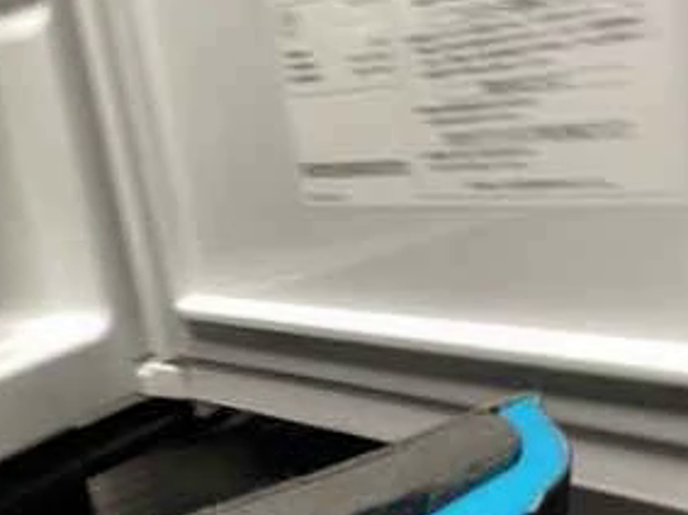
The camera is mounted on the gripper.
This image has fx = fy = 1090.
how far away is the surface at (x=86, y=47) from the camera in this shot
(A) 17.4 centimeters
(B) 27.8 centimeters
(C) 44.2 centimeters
(C)

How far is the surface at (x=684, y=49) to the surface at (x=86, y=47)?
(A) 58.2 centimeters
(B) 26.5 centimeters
(B)

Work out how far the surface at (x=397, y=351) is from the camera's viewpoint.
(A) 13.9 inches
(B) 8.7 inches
(A)

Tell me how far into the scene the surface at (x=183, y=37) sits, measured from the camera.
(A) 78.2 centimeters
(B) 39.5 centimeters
(B)

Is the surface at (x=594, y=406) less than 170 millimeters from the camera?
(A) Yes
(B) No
(B)

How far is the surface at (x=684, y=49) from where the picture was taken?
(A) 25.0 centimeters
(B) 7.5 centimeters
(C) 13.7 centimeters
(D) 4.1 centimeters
(A)

